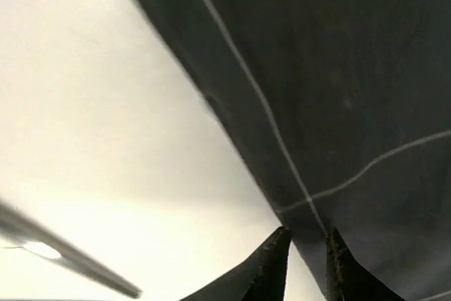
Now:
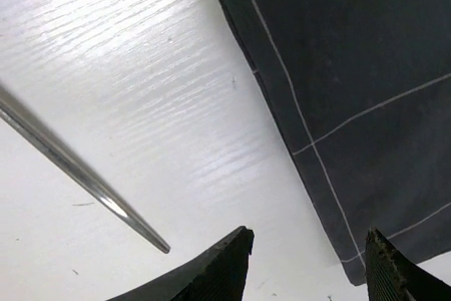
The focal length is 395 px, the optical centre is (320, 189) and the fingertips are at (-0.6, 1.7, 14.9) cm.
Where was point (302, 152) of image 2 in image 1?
[293, 208]
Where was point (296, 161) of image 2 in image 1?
[284, 219]
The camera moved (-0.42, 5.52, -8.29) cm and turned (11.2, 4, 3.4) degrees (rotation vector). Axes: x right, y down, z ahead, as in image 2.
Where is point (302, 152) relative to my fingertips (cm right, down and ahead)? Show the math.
In image 1: (293, 208)
Lens distortion: small
Without the rotation = (293, 208) rotated by (-11.2, -4, -3.4) degrees = (267, 290)
Shift in y = 290 − 152 = 138 px
Pixels from centre = 290 − 189 = 101 px
Depth = (focal length × move down − pixels from centre × move ahead) / shift = (395 × 5.52 − 101 × (-8.29)) / 138 = (2180.4 − (-837.29)) / 138 = 3017.69 / 138 = 21.9 cm
Right of the camera = (x − centre x) × depth / focal length = (302 − 320) × 21.9 / 395 = -1.0 cm
Down from the camera = (y − centre y) × depth / focal length = (152 − 189) × 21.9 / 395 = -2.1 cm
Offset = (right, down, depth) − fingertips = (-1.0, -2.1, 21.9) − (-0.6, 1.7, 14.9) = (-0.4, -3.8, 7.0) cm
If I closed now, would that point be between the fingertips? no
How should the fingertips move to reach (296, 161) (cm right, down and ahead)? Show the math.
In image 1: (284, 219)
Lens distortion: small
Without the rotation = (284, 219) rotated by (-11.2, -4, -3.4) degrees = (258, 303)
Shift in y = 303 − 161 = 142 px
Pixels from centre = 303 − 189 = 114 px
Depth = (focal length × move down − pixels from centre × move ahead) / shift = (395 × 5.52 − 114 × (-8.29)) / 142 = (2180.4 − (-945.06)) / 142 = 3125.46 / 142 = 22.0 cm
Right of the camera = (x − centre x) × depth / focal length = (296 − 320) × 22.0 / 395 = -1.3 cm
Down from the camera = (y − centre y) × depth / focal length = (161 − 189) × 22.0 / 395 = -1.6 cm
Offset = (right, down, depth) − fingertips = (-1.3, -1.6, 22.0) − (-0.6, 1.7, 14.9) = (-0.7, -3.3, 7.1) cm
If I closed now, would that point be between the fingertips? no
